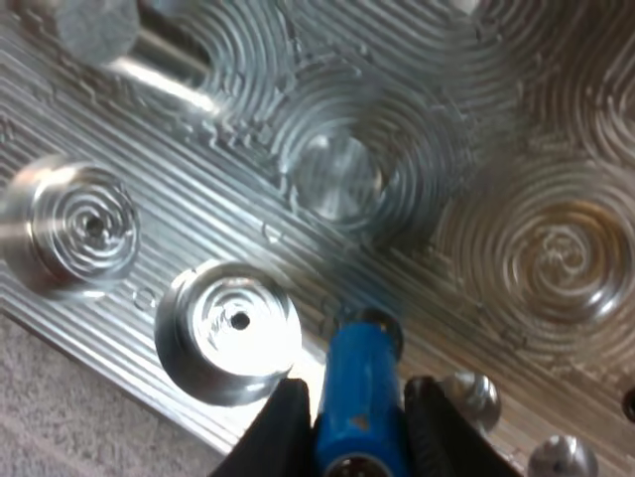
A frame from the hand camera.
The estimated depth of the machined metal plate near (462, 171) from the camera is 15.7 cm.
